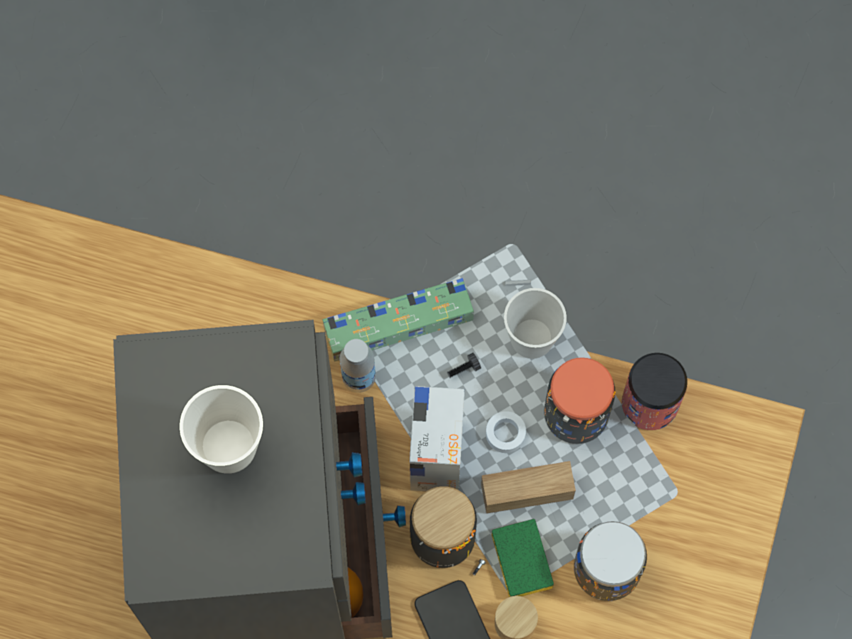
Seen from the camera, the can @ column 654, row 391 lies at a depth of 9.2 feet.
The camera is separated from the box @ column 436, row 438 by 9.0 feet.
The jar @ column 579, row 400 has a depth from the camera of 9.2 feet.
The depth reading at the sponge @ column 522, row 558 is 9.3 feet.
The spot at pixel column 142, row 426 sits 8.1 feet from the camera.
